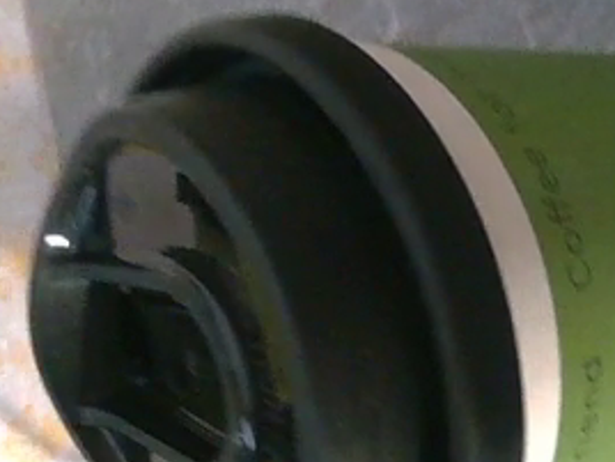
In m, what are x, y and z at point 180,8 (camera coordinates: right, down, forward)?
(-0.055, -0.098, 0.409)

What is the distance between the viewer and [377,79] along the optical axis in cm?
10.3

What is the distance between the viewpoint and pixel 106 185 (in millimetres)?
126

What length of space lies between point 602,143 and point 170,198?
57mm

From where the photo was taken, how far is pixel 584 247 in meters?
0.11

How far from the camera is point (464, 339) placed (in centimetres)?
9.3

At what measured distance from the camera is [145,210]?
0.12 m

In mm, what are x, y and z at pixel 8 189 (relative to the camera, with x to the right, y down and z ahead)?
(-220, -30, 699)

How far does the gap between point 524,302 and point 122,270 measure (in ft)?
0.18

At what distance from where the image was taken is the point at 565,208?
10.7 centimetres

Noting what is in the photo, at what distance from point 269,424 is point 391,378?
0.02 m

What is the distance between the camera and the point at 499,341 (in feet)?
0.31

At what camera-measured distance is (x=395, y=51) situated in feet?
0.39

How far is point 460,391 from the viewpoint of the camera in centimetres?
9.4

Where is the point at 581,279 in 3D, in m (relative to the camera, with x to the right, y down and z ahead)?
(0.033, 0.006, 0.105)

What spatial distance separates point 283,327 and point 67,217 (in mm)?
52

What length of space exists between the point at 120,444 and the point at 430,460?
0.06 meters
